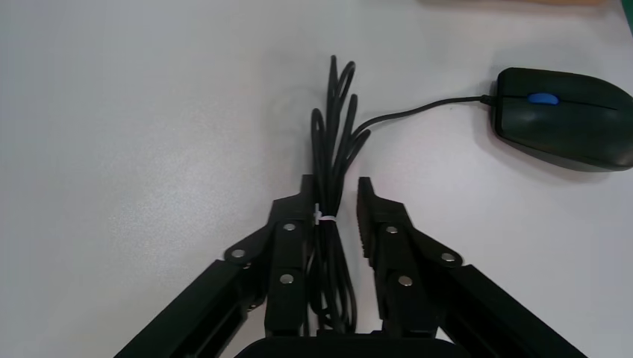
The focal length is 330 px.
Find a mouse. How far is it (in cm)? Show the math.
Pixel: (566, 120)
Endpoints: (553, 163), (563, 71)
Size in pixels = sqrt((563 - 553)^2 + (163 - 71)^2) = 93 px
Physical size: about 5.9 cm
Distance = focal length * physical size / size in pixels = 330 * 5.9 / 93 = 20.9 cm
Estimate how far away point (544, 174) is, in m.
0.205
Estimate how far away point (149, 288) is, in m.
0.162
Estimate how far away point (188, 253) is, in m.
0.167
